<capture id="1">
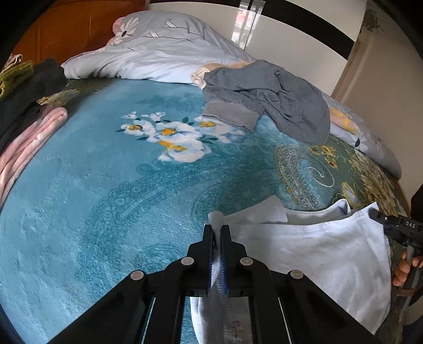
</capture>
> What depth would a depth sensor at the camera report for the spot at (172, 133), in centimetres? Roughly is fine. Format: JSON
{"result_cm": 25}
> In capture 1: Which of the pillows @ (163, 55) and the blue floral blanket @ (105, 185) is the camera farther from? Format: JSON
{"result": "pillows"}
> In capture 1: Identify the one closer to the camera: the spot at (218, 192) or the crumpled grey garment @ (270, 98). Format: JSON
{"result": "spot at (218, 192)"}
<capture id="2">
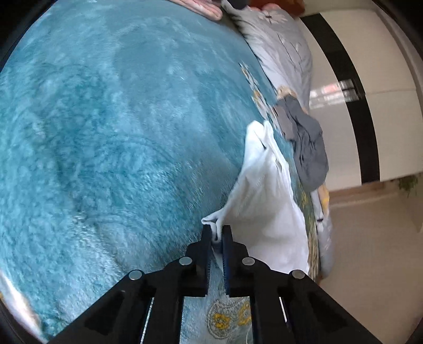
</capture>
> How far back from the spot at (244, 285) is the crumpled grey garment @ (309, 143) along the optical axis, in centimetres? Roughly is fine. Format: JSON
{"result_cm": 44}
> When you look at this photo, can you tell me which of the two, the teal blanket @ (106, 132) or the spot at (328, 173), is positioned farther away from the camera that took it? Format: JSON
{"result": "spot at (328, 173)"}
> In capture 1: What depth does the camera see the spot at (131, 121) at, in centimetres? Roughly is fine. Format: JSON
{"result_cm": 26}
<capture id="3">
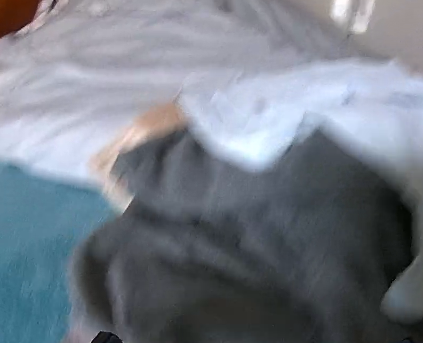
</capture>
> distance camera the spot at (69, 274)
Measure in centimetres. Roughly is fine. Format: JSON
{"result_cm": 17}
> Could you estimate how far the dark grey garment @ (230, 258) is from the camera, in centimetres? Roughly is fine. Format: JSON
{"result_cm": 17}
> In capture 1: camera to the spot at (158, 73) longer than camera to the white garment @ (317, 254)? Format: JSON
{"result": true}
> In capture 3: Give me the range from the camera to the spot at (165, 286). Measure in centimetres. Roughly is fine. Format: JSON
{"result_cm": 16}
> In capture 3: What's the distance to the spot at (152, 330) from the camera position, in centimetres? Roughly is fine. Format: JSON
{"result_cm": 14}
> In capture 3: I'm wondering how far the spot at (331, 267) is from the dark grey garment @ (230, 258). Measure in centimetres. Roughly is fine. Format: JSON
{"result_cm": 6}
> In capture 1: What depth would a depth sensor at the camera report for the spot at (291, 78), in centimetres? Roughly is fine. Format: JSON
{"result_cm": 39}
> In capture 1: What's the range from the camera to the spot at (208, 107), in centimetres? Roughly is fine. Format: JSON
{"result_cm": 30}
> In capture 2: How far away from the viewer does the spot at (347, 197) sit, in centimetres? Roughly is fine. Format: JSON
{"result_cm": 267}
